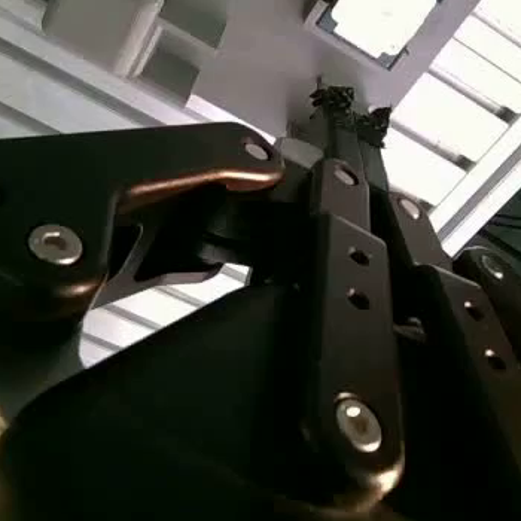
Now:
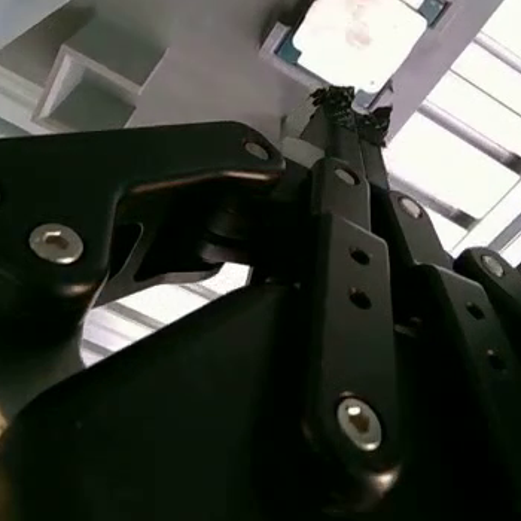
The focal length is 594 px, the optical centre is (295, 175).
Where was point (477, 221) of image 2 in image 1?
[474, 163]
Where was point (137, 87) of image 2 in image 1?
[212, 49]
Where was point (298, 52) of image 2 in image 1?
[335, 23]
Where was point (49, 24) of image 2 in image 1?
hidden
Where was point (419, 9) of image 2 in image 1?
out of view
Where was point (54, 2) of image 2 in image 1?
out of view
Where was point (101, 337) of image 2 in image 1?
hidden
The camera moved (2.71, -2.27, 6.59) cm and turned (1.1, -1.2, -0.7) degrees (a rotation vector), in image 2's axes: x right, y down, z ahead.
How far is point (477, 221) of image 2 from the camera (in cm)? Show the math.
In image 1: (474, 163)
Lens distortion: small
Without the rotation = (474, 163) rotated by (-1.1, 1.2, 0.7) degrees = (488, 177)
Shift in y = 177 - 221 = -44 px
Pixels from centre = 177 - 175 = 2 px
Depth = (focal length * move down - pixels from centre * move ahead) / shift = (594 * (-2.27) - 2 * 6.59) / (-44) = (-1348.38 - 13.18) / (-44) = -1361.56 / (-44) = 30.9 cm
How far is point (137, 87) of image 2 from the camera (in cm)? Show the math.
In image 1: (212, 49)
Lens distortion: small
Without the rotation = (212, 49) rotated by (-1.1, 1.2, 0.7) degrees = (226, 60)
Shift in x = 226 - 137 = 89 px
Pixels from centre = 226 - 295 = -69 px
Depth = (focal length * move right - pixels from centre * move ahead) / shift = (594 * 2.71 - (-69) * 6.59) / 89 = (1609.74 - (-454.71)) / 89 = 2064.45 / 89 = 23.2 cm
